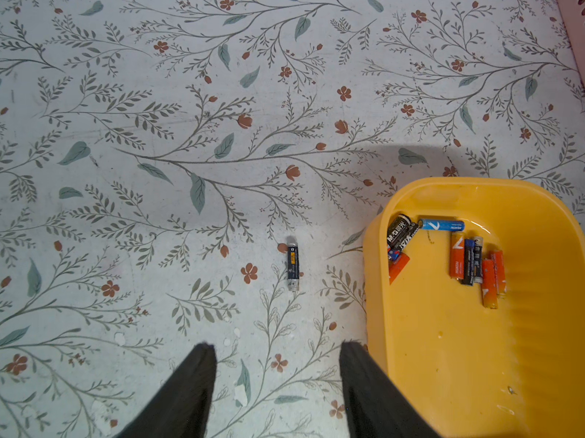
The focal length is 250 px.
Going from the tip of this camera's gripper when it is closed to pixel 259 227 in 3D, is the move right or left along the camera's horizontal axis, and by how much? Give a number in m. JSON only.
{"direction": "left", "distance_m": 0.030}

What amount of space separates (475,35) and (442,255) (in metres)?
0.26

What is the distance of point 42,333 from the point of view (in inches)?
8.17

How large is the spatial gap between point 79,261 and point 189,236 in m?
0.10

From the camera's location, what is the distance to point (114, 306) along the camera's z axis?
8.53 inches

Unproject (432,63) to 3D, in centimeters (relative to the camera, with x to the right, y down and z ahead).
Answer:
(16.3, -17.0, 29.1)

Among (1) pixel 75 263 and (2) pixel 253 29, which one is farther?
(2) pixel 253 29

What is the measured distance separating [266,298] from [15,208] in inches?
9.94

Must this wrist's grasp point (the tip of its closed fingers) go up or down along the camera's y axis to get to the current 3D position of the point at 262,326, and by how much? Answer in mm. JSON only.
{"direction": "down", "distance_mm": 43}

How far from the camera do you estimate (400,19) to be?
0.30 meters

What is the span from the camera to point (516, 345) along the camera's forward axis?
0.751 ft

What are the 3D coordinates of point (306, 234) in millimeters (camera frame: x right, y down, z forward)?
(13, 14, 244)

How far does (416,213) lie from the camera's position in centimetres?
24.9

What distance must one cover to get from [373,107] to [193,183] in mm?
209

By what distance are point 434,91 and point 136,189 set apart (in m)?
0.34

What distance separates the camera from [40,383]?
20.0 centimetres

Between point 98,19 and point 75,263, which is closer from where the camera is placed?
point 75,263

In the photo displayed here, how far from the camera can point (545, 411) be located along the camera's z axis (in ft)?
0.67

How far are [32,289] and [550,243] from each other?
0.44 meters

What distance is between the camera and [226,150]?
0.830 ft

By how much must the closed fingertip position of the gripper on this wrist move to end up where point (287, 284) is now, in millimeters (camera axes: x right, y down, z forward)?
(-2, 9, 138)

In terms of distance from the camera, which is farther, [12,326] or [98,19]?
[98,19]

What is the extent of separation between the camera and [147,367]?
210mm

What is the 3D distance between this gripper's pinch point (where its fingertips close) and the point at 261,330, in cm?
13.8

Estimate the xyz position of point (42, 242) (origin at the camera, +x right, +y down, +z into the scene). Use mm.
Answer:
(-233, 20, 221)
